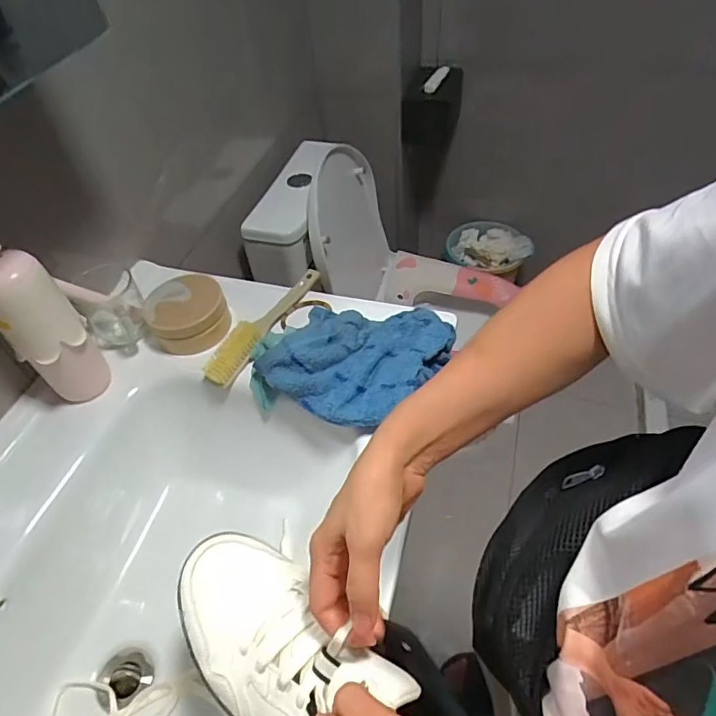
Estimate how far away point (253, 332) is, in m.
0.673
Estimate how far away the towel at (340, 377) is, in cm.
61.9
